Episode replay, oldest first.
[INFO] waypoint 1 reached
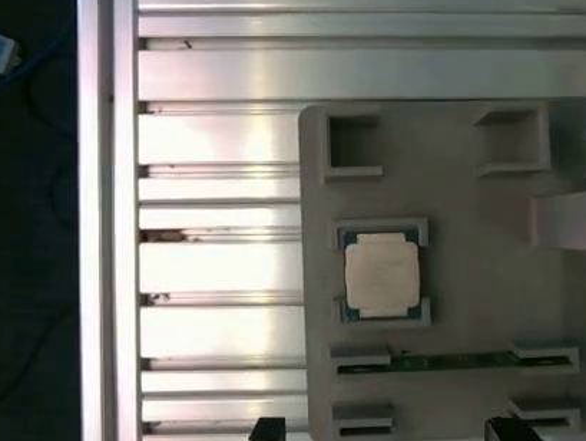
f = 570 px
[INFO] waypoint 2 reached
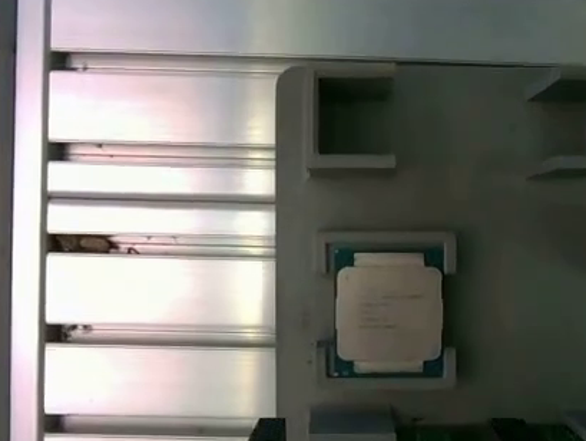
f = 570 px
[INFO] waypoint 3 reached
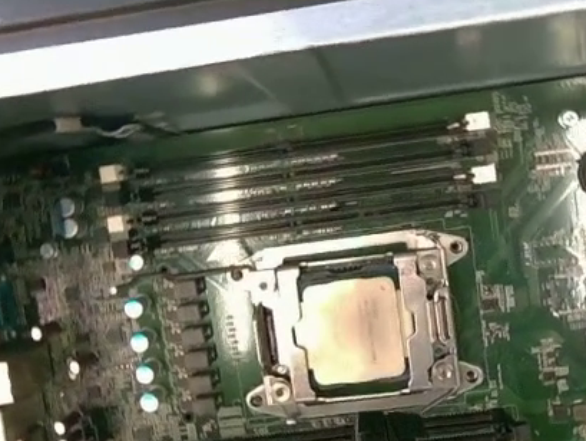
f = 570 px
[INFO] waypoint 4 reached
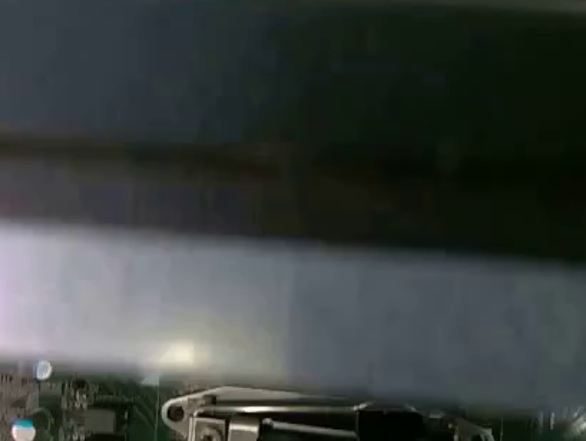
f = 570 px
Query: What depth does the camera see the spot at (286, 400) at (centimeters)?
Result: 17.5 centimeters.
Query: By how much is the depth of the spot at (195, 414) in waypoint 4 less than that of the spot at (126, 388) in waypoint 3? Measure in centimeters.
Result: 8.3 centimeters.
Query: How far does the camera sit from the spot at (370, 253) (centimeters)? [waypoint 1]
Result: 33.1 centimeters.
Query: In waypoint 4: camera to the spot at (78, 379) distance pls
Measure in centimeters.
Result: 19.0 centimeters.
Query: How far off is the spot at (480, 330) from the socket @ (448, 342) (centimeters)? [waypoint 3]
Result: 1.6 centimeters.
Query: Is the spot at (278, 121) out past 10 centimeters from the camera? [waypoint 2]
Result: Yes.
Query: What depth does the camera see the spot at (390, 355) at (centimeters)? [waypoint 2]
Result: 22.8 centimeters.
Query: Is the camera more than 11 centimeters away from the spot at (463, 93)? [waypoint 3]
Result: Yes.
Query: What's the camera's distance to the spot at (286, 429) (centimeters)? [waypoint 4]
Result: 17.5 centimeters.
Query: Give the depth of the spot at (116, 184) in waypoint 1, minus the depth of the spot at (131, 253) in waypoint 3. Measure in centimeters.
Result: 12.0 centimeters.
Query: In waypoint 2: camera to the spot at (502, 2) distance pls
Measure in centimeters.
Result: 24.2 centimeters.
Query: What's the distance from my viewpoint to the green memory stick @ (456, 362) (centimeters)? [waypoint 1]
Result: 33.5 centimeters.
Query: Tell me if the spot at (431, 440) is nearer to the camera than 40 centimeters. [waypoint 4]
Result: Yes.
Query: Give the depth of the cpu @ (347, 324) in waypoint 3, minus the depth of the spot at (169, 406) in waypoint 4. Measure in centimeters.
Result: 5.4 centimeters.
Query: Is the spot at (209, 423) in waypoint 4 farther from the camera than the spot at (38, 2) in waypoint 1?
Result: No.
